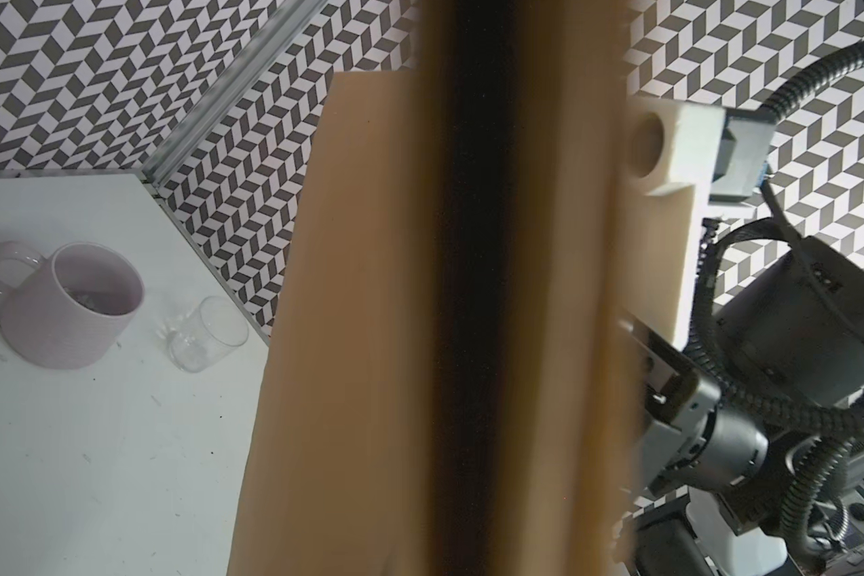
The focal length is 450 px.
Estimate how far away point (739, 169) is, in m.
0.165
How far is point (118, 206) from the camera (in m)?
0.653
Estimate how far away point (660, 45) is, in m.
0.624
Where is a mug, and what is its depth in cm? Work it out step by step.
Pixel: (65, 315)
Endpoints: (56, 368), (58, 248)
Size in the image = √((58 − 56)² + (368 − 248)²) = 120 px
True size ≈ 11.4 cm
Distance from the camera = focal length × true size / size in the image = 450 × 11.4 / 120 = 42.8 cm
